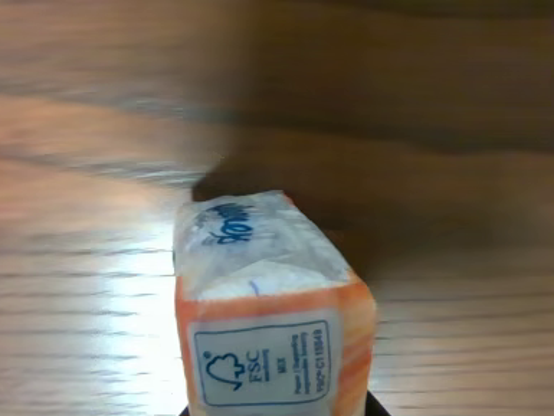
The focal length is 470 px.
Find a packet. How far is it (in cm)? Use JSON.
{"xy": [277, 315], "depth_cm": 6.1}
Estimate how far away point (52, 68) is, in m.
0.097
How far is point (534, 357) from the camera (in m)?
0.116
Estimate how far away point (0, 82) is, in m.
0.099
